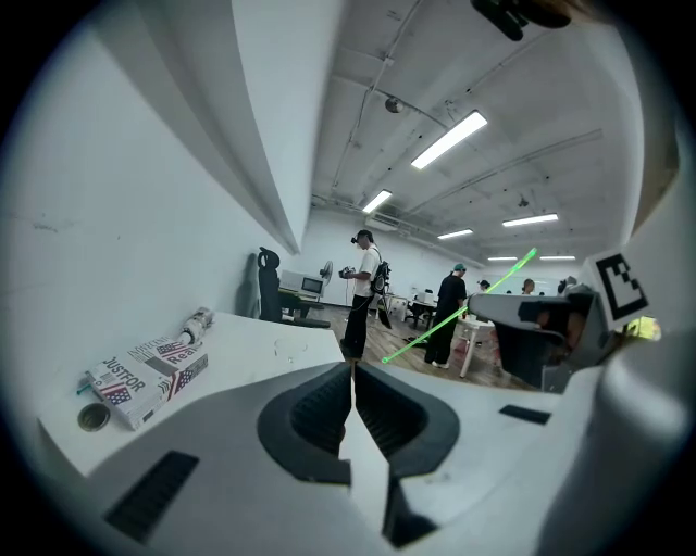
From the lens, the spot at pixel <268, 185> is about eighty-one centimetres away.
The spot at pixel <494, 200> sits three hundred four centimetres from the camera.
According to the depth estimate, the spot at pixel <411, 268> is five hundred forty-four centimetres from the camera.
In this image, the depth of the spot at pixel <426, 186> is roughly three hundred twenty-five centimetres.
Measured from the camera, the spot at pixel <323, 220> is four hundred eighty-seven centimetres away.
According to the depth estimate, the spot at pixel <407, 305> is four hundred ninety-eight centimetres from the camera.
